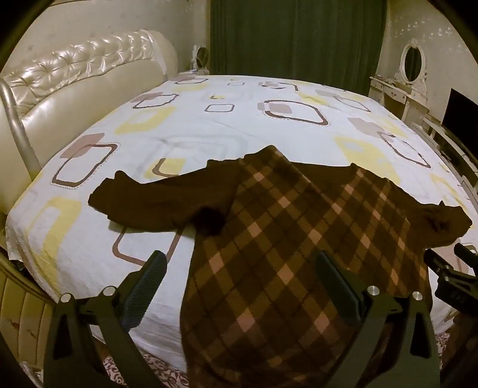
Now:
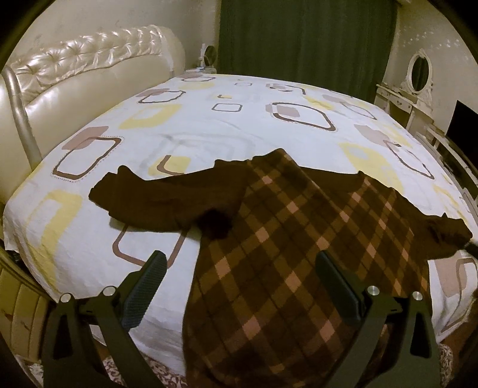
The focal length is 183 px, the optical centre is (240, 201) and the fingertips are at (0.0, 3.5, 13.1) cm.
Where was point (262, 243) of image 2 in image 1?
[254, 238]
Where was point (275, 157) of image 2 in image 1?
[267, 154]
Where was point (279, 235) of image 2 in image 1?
[272, 230]
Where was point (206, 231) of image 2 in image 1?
[200, 228]
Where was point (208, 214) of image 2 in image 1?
[202, 212]
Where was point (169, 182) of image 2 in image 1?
[164, 184]
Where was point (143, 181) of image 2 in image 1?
[139, 184]
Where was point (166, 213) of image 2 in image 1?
[162, 213]
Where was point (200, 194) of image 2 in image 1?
[193, 193]
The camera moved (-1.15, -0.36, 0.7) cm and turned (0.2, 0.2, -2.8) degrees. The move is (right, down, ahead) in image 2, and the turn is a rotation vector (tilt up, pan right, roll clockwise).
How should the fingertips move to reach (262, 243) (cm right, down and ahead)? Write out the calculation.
In image 1: (254, 238)
Lens distortion: small
Corrected for the turn = (254, 238) rotated by (-0.2, -0.2, 2.8) degrees = (252, 239)
Shift in x = 252 - 262 = -10 px
Pixels from centre = 252 - 240 = 12 px
Depth = (focal length * move right - pixels from centre * move ahead) / shift = (183 * (-1.15) - 12 * 0.7) / (-10) = (-210.45 - 8.4) / (-10) = -218.85 / (-10) = 21.9 cm
Right of the camera: about 2.6 cm
Down from the camera: about 5.2 cm
Offset = (right, down, depth) - fingertips = (2.6, 5.2, 21.9) - (0.0, 3.5, 13.1) = (2.6, 1.7, 8.8) cm
Between the fingers? no
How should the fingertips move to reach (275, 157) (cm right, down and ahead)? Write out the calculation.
In image 1: (267, 154)
Lens distortion: small
Corrected for the turn = (267, 154) rotated by (-0.2, -0.2, 2.8) degrees = (269, 156)
Shift in x = 269 - 275 = -6 px, too small to triangulate
Depth: about 33.5 cm
Right of the camera: about 6.6 cm
Down from the camera: about -8.4 cm
Offset = (right, down, depth) - fingertips = (6.6, -8.4, 33.5) - (0.0, 3.5, 13.1) = (6.6, -11.9, 20.4) cm
Between the fingers? no
